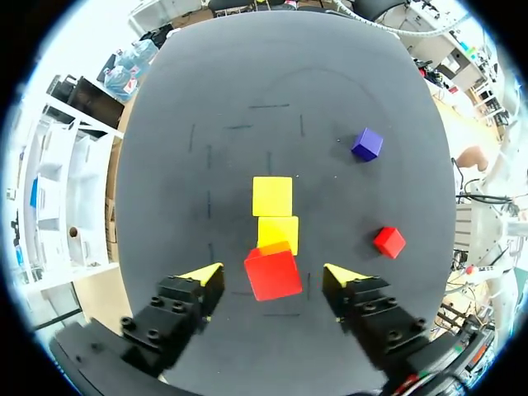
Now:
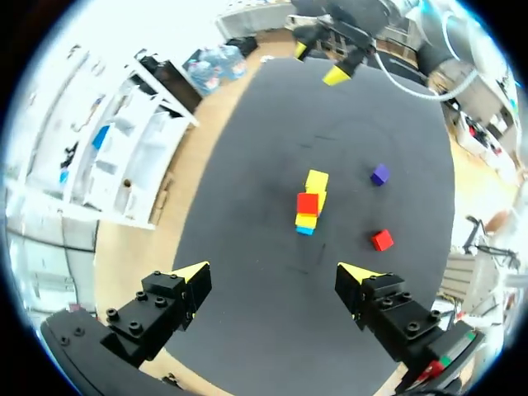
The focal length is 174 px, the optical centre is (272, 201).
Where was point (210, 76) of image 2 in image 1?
[127, 79]
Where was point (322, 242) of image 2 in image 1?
[308, 268]
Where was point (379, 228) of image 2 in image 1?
[381, 224]
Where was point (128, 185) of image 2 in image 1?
[74, 234]
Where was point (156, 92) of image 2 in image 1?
[73, 118]
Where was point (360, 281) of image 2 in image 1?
on the gripper
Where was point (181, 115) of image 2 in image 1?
[104, 133]
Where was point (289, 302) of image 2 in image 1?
[288, 345]
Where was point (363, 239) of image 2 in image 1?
[364, 246]
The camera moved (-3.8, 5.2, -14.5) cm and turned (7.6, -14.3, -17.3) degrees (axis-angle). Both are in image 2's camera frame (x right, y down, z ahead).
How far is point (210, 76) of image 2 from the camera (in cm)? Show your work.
Match in image 1: (127, 79)
Lens distortion: too large to triangulate
Depth by eye ≈ 133.9 cm
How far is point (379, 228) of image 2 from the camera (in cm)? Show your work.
Match in image 1: (381, 224)
Lens distortion: too large to triangulate
Depth by eye ≈ 30.6 cm
